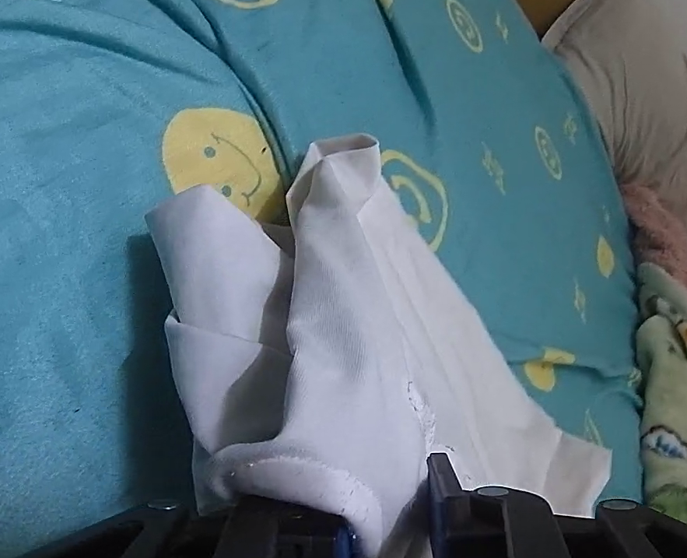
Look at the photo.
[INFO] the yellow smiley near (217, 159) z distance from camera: 26.0 centimetres.
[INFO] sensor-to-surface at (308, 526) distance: 9.6 centimetres.
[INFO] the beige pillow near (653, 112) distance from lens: 97.6 centimetres.
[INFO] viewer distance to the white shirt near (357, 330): 15.0 centimetres.
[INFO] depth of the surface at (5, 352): 16.2 centimetres.
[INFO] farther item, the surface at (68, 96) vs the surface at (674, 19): The surface at (674, 19).
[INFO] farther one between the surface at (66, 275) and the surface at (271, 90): The surface at (271, 90).
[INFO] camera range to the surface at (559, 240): 62.8 centimetres.
